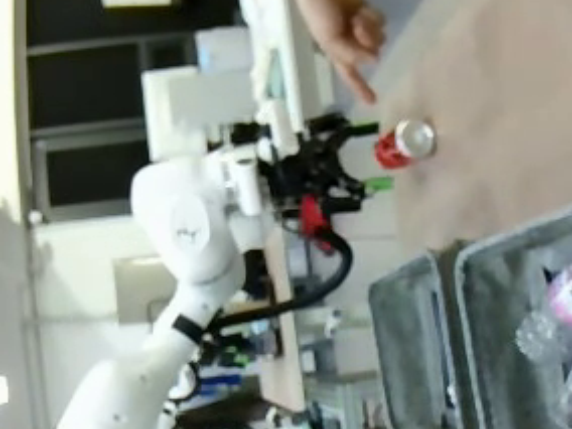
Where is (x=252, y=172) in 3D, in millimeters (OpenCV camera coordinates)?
(-41, -53, 920)

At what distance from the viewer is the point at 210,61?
17.459 ft

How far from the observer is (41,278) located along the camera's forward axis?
569.5 centimetres

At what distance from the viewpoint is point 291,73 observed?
1.909 meters

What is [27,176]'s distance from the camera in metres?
5.720

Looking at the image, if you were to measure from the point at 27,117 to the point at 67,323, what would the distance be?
5.624ft

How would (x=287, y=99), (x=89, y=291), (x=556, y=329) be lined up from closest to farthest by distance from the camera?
(x=556, y=329) → (x=287, y=99) → (x=89, y=291)

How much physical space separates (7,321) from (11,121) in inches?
60.95

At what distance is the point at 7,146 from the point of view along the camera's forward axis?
5447 millimetres

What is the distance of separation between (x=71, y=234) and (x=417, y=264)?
5.235m

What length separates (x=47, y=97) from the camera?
19.230 feet

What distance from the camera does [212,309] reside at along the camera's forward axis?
39.34 inches

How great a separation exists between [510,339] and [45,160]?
18.345ft

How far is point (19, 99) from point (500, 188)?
213.95 inches

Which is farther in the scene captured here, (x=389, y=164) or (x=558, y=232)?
(x=389, y=164)

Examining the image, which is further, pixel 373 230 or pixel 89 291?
pixel 89 291

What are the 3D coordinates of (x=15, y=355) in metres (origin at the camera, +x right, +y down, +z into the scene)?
(-2.009, 1.004, 5.155)

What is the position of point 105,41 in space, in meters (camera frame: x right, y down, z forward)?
(-1.496, -1.471, 5.985)

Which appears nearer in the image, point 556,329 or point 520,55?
point 556,329

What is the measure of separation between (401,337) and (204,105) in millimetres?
4333

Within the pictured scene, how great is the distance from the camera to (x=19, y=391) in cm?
507.6

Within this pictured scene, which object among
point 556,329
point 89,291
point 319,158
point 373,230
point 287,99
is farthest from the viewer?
point 89,291

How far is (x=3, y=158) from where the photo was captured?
542.9 cm
